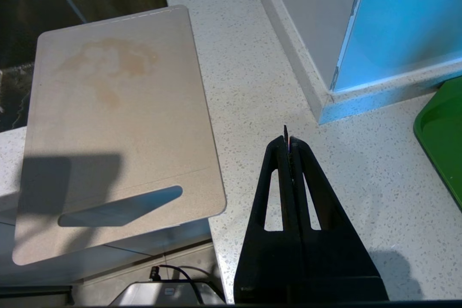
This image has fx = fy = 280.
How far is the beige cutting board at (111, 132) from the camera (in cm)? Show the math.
Physical span ~ 25.8 cm
Endpoints: (25, 150), (208, 113)
Span in the image = sqrt((208 - 25)**2 + (150 - 113)**2) = 187 px
Depth = focal length * physical span / span in the image = 280 * 25.8 / 187 = 38.6 cm
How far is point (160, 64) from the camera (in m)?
0.429
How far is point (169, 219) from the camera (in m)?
0.332
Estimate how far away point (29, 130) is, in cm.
38.7
